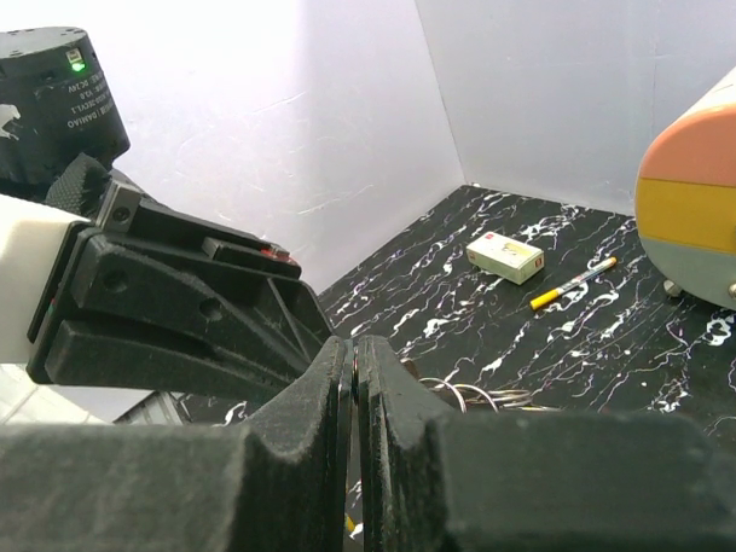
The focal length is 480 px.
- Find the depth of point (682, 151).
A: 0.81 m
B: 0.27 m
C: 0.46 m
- C
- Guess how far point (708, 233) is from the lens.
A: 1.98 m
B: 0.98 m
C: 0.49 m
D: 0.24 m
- C
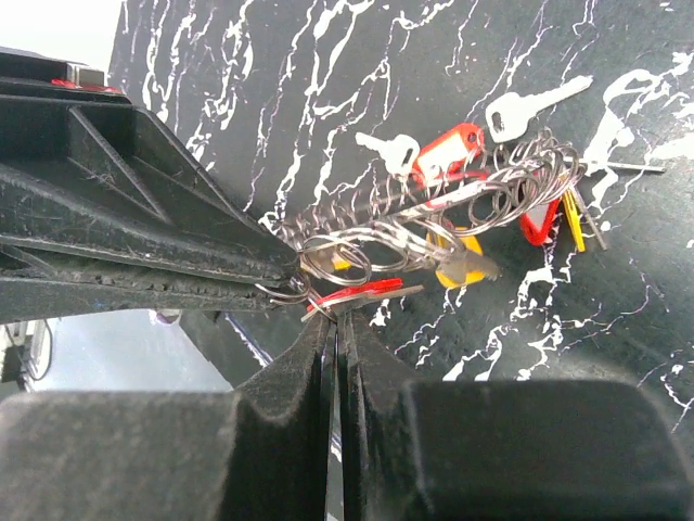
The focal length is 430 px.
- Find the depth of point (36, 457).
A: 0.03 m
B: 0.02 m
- A
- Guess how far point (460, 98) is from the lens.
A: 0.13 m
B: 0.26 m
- B
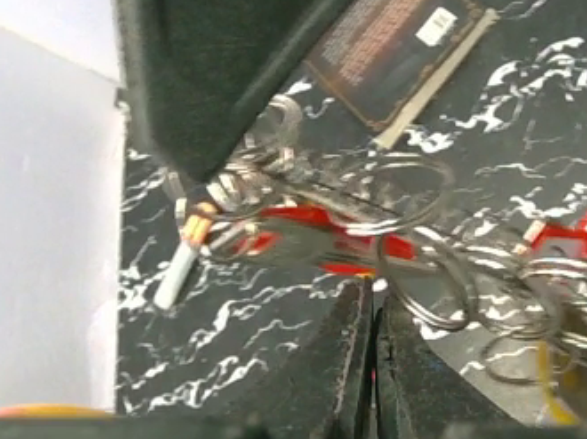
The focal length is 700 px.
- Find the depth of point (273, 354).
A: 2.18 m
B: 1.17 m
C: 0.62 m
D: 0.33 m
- C
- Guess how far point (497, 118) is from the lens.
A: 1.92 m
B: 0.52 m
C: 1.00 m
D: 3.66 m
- B
